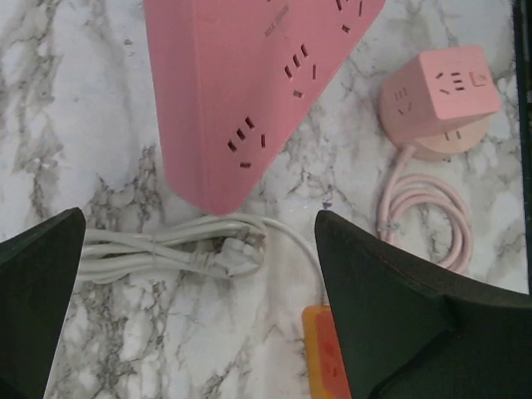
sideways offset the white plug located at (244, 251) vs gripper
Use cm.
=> Right 3 centimetres.
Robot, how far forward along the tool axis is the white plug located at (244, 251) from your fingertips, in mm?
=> 64 millimetres.
